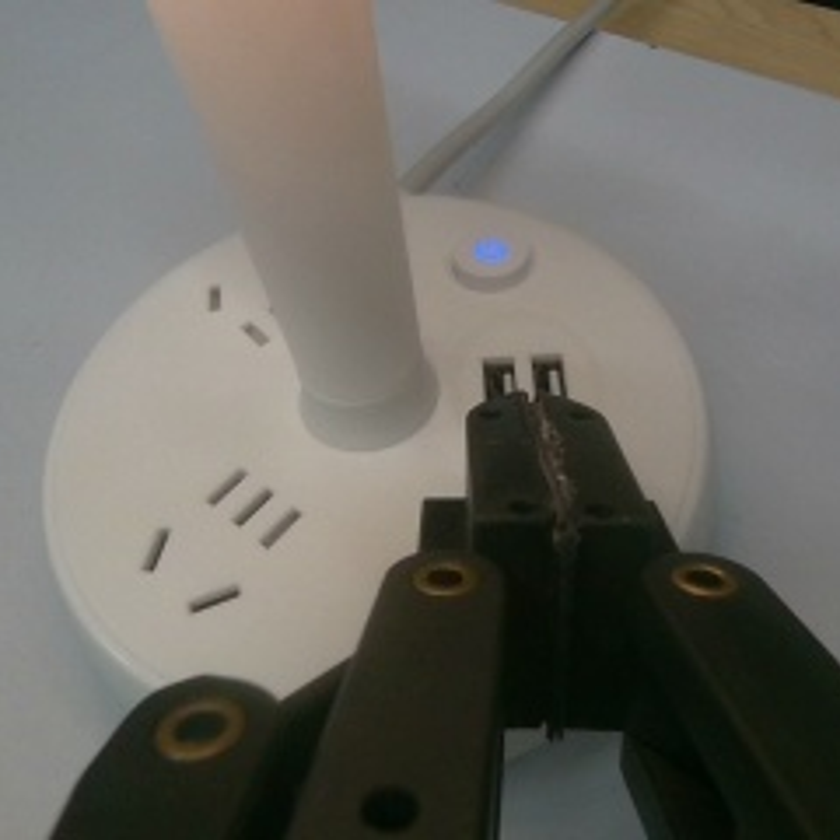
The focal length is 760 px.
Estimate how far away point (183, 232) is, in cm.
21.3
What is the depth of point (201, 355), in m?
0.144
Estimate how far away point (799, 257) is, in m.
0.191
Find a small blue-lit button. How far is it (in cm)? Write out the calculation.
Location: (495, 253)
Edge pixels: (453, 260), (530, 260)
Apparent size = 530 - 453 = 77 px
Real size ~ 1.5 cm
Depth = focal length * real size / apparent size = 760 * 1.5 / 77 = 14.8 cm
